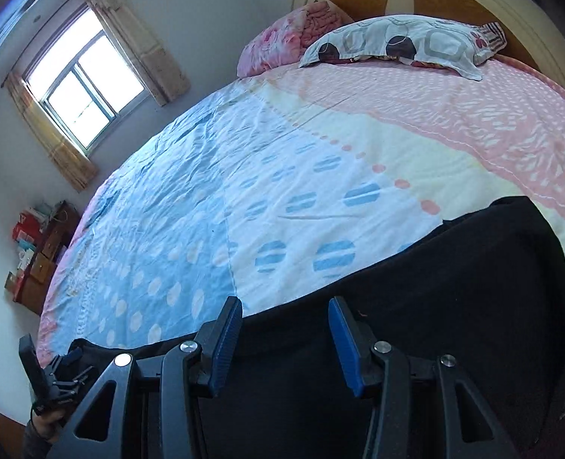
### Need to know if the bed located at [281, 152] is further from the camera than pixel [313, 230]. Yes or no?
Yes

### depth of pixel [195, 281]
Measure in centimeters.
Somewhere near 22.7 centimeters.

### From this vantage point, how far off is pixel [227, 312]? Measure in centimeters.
The camera is 9.9 centimeters from pixel [227, 312].

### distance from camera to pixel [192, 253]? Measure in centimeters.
Close to 26.3 centimeters.

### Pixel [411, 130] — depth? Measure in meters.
About 0.194 meters from the camera.

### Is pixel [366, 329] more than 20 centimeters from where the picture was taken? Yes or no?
No

